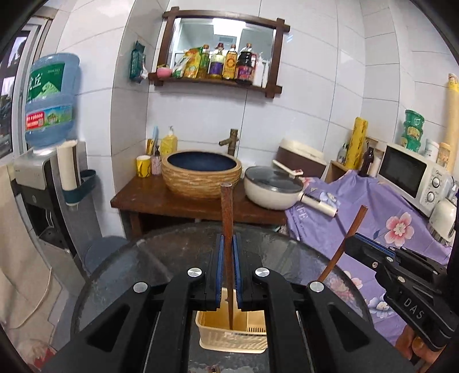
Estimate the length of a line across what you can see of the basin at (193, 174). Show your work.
Physical size ≈ 34.6 cm
Opposite edges: (162, 174), (240, 174)
Apparent size = 240 − 162 = 78 px
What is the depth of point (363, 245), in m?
0.113
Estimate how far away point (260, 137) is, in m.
1.048
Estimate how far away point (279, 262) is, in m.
0.502
